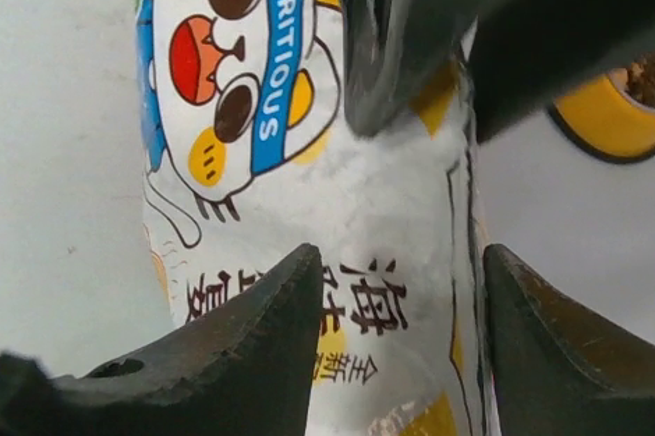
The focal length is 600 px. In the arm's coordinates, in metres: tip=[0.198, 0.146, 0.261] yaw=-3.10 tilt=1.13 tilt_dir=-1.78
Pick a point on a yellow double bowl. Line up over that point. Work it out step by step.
Yellow double bowl: pixel (620, 128)
Where the gripper would land: (339, 265)
Error right in the picture ~ 0.341 m
Error up in the picture ~ 0.137 m
Picture right, in the arm's axes = (cos(yaw), sin(yaw)) = (cos(-3.10), sin(-3.10)) = (-0.999, -0.042)
Picture up, in the arm's axes = (-sin(yaw), cos(yaw)) = (0.042, -0.999)
Move = error right * picture right + error up * picture up = 0.341 * (-0.999, -0.042) + 0.137 * (0.042, -0.999) = (-0.335, -0.151) m
Target = tip + move = (0.198, 0.146) + (-0.335, -0.151) = (-0.137, -0.005) m
Length of the move = sqrt((-0.335)**2 + (-0.151)**2) = 0.367 m
Already lined up (within 0.02 m)? 0.367 >= 0.02, so no
